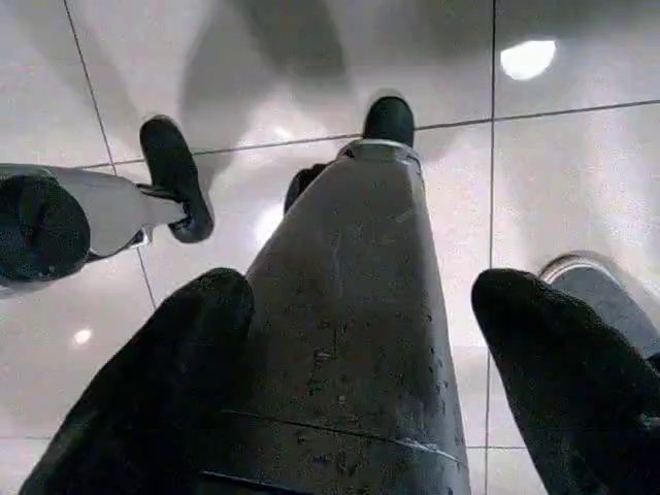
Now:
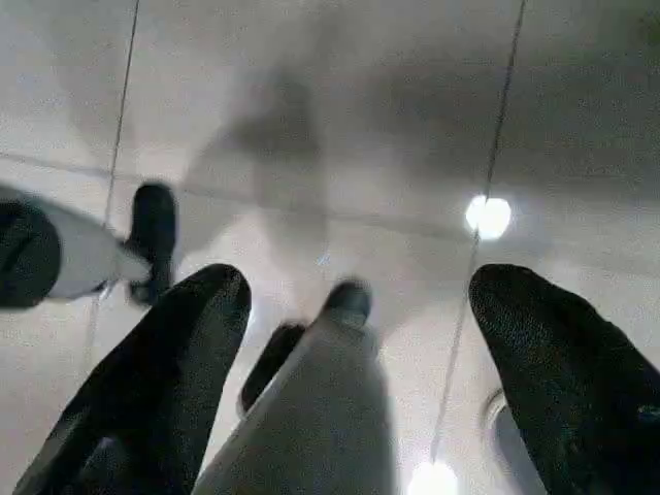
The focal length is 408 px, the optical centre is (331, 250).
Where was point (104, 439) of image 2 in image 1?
on the gripper
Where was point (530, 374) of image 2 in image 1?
on the gripper
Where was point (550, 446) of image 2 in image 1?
on the gripper
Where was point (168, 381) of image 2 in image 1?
on the gripper
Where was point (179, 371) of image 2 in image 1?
on the gripper
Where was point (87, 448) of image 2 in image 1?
on the gripper
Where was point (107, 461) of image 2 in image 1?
on the gripper
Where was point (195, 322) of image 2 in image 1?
on the gripper
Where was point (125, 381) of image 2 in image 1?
on the gripper
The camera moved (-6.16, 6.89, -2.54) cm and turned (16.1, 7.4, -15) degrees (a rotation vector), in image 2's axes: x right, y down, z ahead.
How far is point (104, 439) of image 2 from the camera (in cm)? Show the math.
Match in image 1: it moves with the camera, so can't triangulate
Depth by eye ~ 4.9 cm
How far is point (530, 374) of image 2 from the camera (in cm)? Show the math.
Match in image 1: it moves with the camera, so can't triangulate
Depth by eye ~ 7.9 cm
